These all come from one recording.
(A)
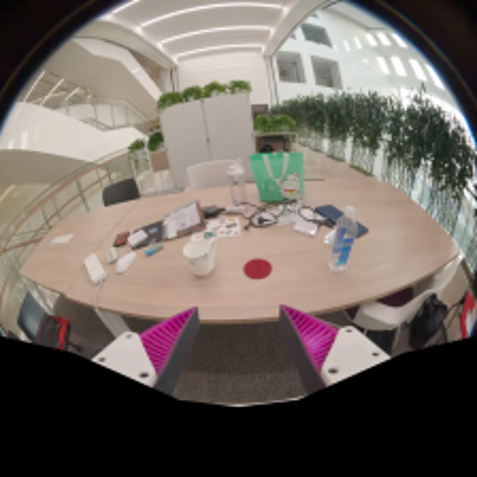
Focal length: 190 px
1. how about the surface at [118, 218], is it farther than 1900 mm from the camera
nope
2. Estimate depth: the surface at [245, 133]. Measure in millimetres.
2739 mm
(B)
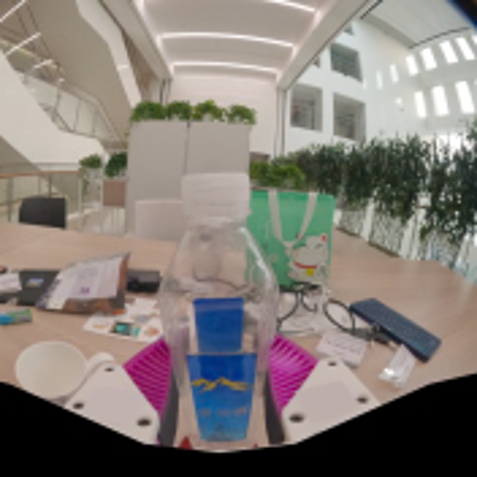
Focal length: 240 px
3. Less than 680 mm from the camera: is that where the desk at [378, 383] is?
yep
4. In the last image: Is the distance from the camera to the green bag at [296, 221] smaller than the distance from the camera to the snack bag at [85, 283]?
nope
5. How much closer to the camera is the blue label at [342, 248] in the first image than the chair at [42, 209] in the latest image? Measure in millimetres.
740 mm
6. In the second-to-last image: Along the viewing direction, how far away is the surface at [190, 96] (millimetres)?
2415 mm
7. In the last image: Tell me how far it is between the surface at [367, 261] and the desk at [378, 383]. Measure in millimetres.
786 mm
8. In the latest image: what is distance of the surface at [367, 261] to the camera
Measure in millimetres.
965 mm
